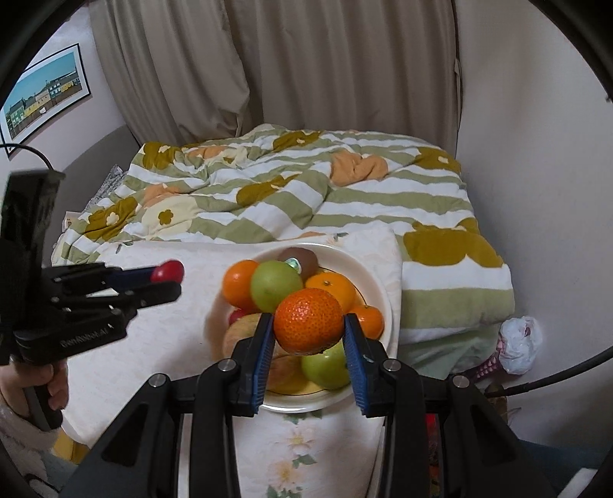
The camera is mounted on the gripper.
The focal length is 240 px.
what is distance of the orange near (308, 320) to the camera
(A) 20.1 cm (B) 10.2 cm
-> (B)
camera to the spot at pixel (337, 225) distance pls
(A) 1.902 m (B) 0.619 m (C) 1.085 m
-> (B)
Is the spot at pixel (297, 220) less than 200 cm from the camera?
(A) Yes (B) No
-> (A)
